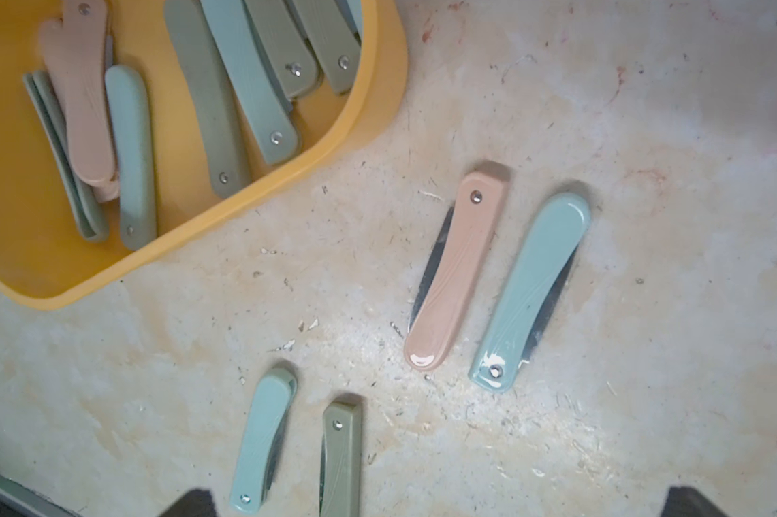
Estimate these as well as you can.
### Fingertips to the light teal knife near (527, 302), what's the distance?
12.5 cm

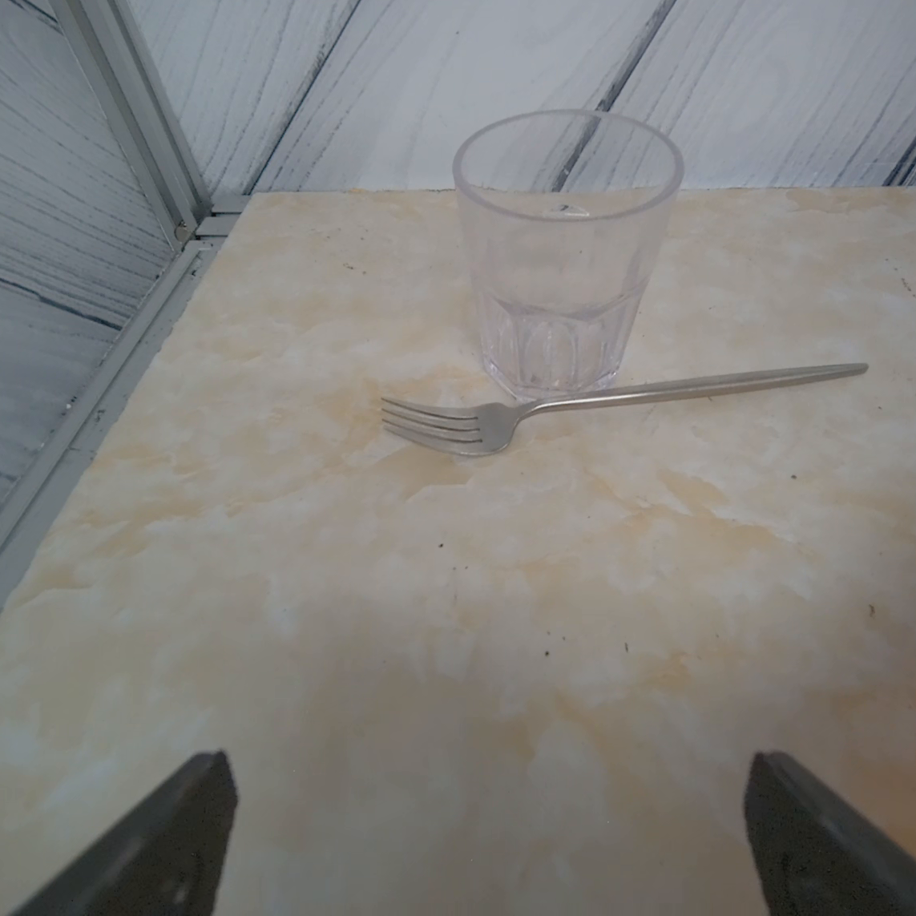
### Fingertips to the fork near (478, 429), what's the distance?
14.9 cm

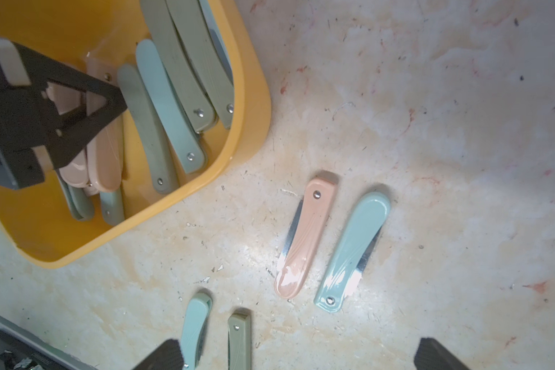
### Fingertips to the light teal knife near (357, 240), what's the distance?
9.3 cm

